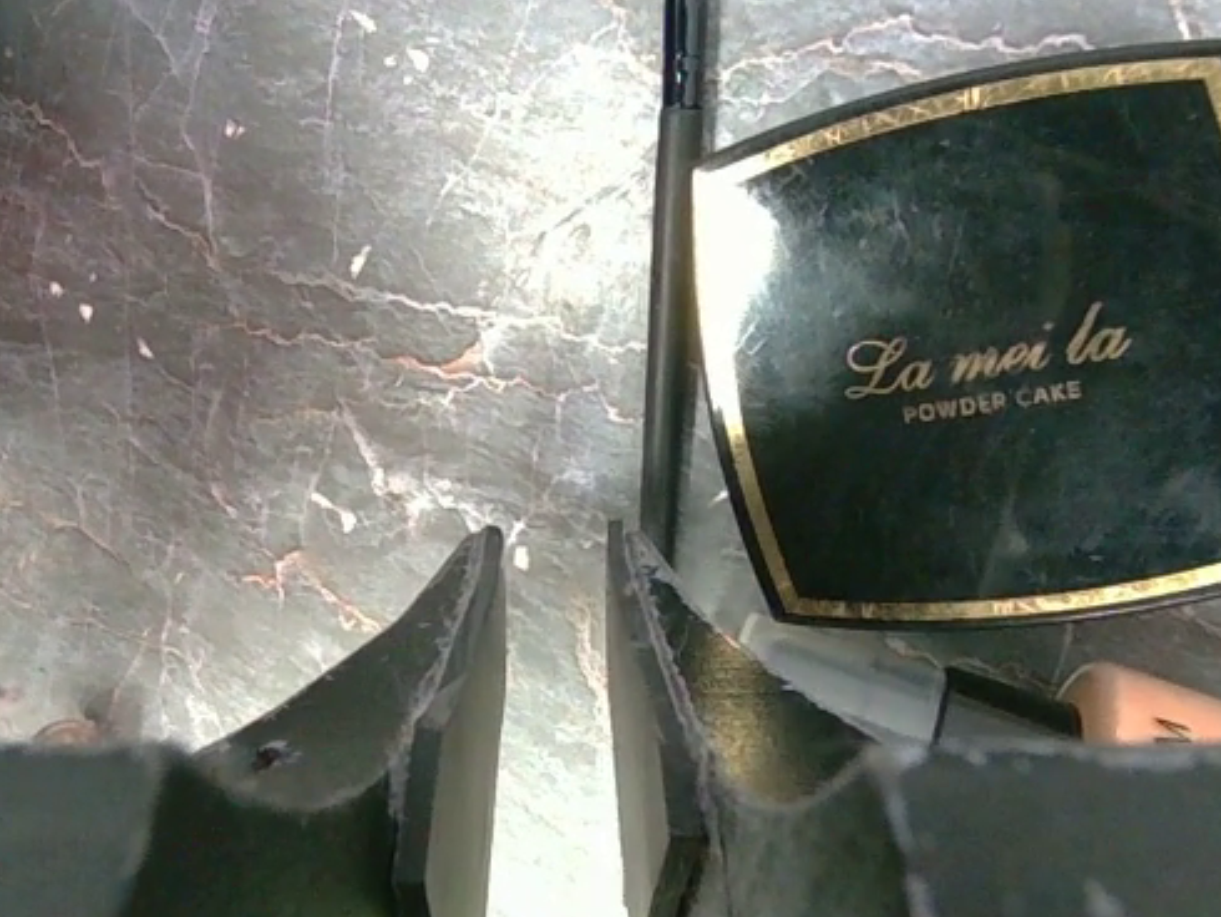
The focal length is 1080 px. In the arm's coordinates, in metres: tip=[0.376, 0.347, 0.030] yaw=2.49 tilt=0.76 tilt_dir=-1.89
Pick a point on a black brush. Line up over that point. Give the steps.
Black brush: at (669, 372)
Spot straight below the gripper: (592, 518)
Offset right in the picture ≈ 0.012 m
Offset up in the picture ≈ 0.024 m
Picture right, in the arm's axes = (cos(yaw), sin(yaw)) = (cos(2.49), sin(2.49)) = (-0.795, 0.606)
Picture up, in the arm's axes = (-sin(yaw), cos(yaw)) = (-0.606, -0.795)
Move = offset right × picture right + offset up × picture up = 0.012 × (-0.795, 0.606) + 0.024 × (-0.606, -0.795) = (-0.024, -0.012) m
Goal = tip + move = (0.376, 0.347) + (-0.024, -0.012) = (0.352, 0.335) m
Distance to move = √((-0.024)² + (-0.012)²) = 0.027 m
Lined up before the move (within 0.02 m)? 0.027 ≥ 0.02, so no
